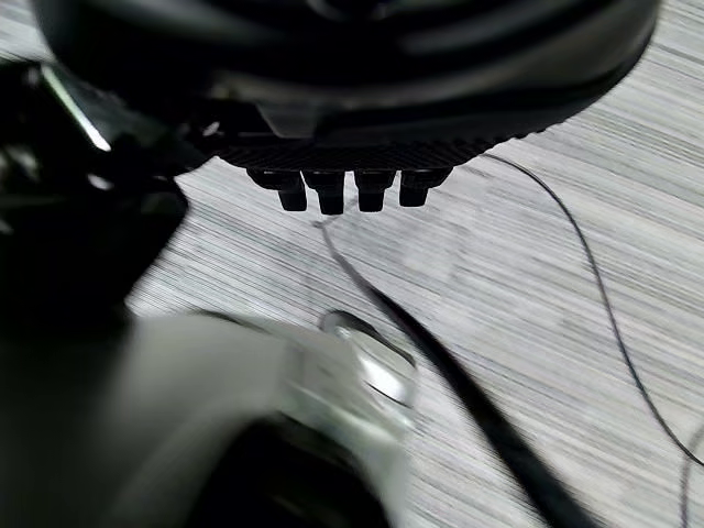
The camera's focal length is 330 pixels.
Find the depth of the surface at (549,155).
(A) 23.6 inches
(B) 36.2 inches
(A) 23.6 inches
For my depth test, please say which of the surface at (168,180) and the surface at (304,338) is the farther object.
(A) the surface at (168,180)
(B) the surface at (304,338)
(B) the surface at (304,338)
How far does the surface at (237,286) lie from the point of view of this shot?
(A) 25.8 inches
(B) 13.0 inches
(A) 25.8 inches
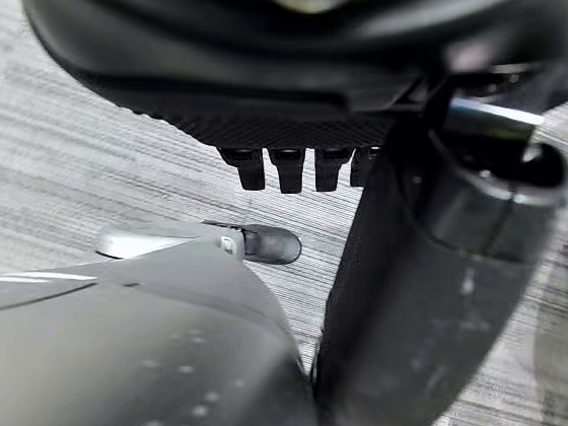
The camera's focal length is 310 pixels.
Find the depth of the surface at (82,145).
(A) 11.4 inches
(B) 23.5 inches
(B) 23.5 inches
For my depth test, please say which of the surface at (469,275) and the surface at (20,27) is the farther object.
(A) the surface at (20,27)
(B) the surface at (469,275)
(A) the surface at (20,27)
How far does the surface at (276,413) lie from the point of view of this shot?
(A) 1.5 inches
(B) 3.1 inches
(B) 3.1 inches
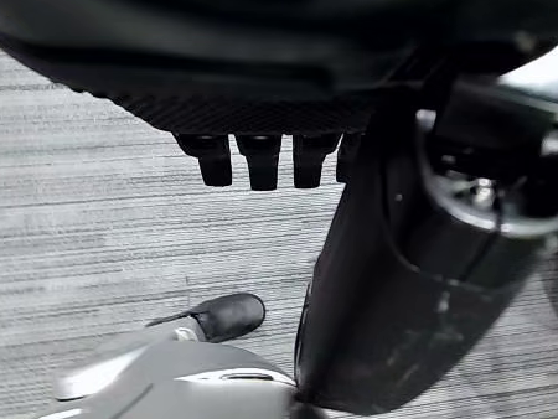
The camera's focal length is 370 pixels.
Find the depth of the surface at (463,112).
(A) 2.2 inches
(B) 3.2 inches
(A) 2.2 inches
For my depth test, please say which of the surface at (270,211) and the surface at (464,238) is the farther object.
(A) the surface at (270,211)
(B) the surface at (464,238)
(A) the surface at (270,211)
How far does the surface at (489,361) lie from the point of view of this shot?
(A) 24.5 inches
(B) 46.3 inches
(A) 24.5 inches
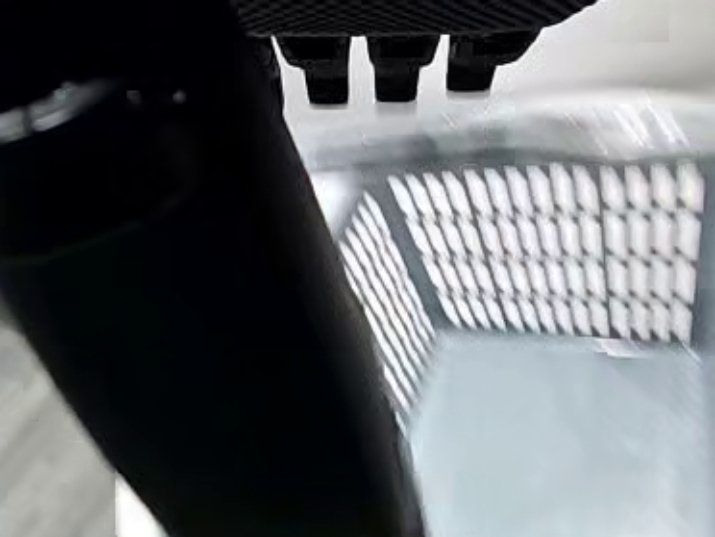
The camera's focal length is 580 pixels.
Find the depth of the surface at (468,8).
(A) 10.3 inches
(B) 2.9 inches
(C) 5.5 inches
(B) 2.9 inches
For my depth test, please say which of the surface at (427,222) and the surface at (295,4) is the farther object.
(A) the surface at (427,222)
(B) the surface at (295,4)
(A) the surface at (427,222)
How far does the surface at (20,370) lie from the point of view of this shot?
(A) 17.0 inches
(B) 32.4 inches
(C) 61.5 inches
(D) 116.9 inches
(C) 61.5 inches
